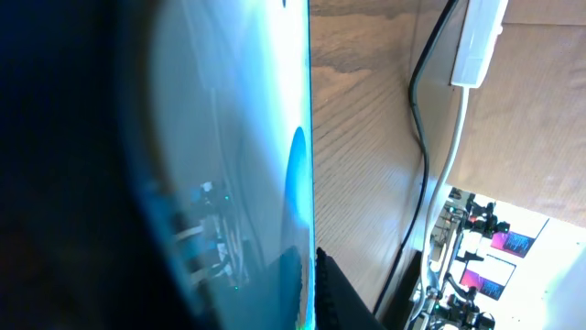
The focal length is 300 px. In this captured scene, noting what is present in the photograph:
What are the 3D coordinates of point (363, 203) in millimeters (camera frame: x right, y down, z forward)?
(41, 23, 181)

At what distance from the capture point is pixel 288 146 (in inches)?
3.33

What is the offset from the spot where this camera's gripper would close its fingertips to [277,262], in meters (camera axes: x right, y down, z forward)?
(-0.005, -0.003, -0.002)

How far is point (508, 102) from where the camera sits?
2.206 ft

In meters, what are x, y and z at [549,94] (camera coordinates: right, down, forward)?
(0.536, -0.149, 0.620)

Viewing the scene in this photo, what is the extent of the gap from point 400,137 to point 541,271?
3415 millimetres

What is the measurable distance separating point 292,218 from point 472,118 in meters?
0.756

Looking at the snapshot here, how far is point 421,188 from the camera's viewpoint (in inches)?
13.03

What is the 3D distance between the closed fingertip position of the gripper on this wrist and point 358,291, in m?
0.175

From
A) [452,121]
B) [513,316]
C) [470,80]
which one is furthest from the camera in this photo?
[513,316]

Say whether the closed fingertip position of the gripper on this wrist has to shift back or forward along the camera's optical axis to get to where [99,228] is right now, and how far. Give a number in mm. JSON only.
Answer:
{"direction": "back", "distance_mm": 43}

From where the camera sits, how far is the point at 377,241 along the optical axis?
24.7 centimetres

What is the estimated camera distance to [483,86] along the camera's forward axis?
69.2 centimetres

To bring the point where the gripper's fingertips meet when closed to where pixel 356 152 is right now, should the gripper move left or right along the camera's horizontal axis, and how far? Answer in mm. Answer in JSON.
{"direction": "right", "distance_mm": 31}

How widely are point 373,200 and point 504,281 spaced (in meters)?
3.556

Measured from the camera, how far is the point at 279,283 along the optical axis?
0.095m

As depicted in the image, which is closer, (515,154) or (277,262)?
(277,262)

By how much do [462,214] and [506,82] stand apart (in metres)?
1.851

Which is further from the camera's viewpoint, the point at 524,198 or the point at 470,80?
the point at 524,198

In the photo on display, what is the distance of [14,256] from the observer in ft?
0.150

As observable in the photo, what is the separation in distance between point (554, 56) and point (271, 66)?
766mm

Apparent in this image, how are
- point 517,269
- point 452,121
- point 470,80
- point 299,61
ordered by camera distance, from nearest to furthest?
point 299,61, point 470,80, point 452,121, point 517,269

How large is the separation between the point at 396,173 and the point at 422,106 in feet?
0.191

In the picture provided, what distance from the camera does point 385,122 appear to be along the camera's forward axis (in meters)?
0.172

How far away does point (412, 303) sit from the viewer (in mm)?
460

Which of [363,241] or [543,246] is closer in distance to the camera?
[363,241]

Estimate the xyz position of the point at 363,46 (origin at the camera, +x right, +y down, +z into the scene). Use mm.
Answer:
(27, -48, 118)
